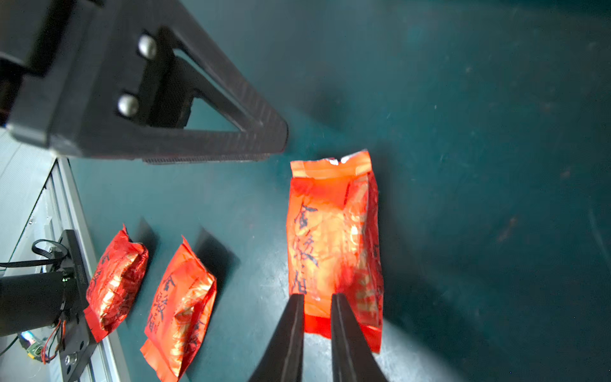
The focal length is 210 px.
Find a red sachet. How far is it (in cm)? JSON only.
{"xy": [115, 281], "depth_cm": 21.4}
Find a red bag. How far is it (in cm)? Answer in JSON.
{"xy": [332, 219], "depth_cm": 10.2}
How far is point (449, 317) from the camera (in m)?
0.110
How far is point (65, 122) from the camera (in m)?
0.068
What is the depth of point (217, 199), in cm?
20.5
